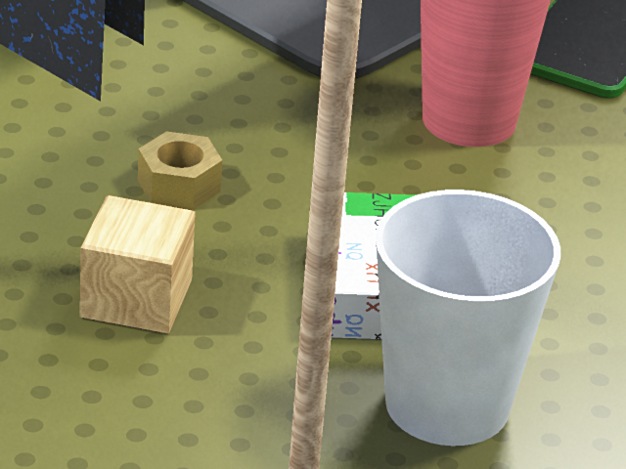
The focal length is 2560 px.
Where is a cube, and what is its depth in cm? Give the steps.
Location: (137, 264)
Edge pixels: (125, 326), (147, 203)
Span in the image = √((147 - 125)² + (326 - 203)²) = 125 px
Actual span ≈ 6.1 cm
Depth = focal length · actual span / span in the image = 2560 · 6.1 / 125 = 124.9 cm
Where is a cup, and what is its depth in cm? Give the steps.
Location: (454, 337)
Edge pixels: (464, 191), (479, 442)
Span in the image = √((479 - 464)² + (442 - 191)²) = 251 px
Actual span ≈ 11.7 cm
Depth = focal length · actual span / span in the image = 2560 · 11.7 / 251 = 119.3 cm
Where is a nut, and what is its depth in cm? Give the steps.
Location: (179, 170)
Edge pixels: (138, 164), (220, 176)
Span in the image = √((220 - 138)² + (176 - 164)²) = 83 px
Actual span ≈ 4.3 cm
Depth = focal length · actual span / span in the image = 2560 · 4.3 / 83 = 132.6 cm
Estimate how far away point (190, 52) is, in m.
1.450
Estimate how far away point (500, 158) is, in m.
1.385
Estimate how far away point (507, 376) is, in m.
1.170
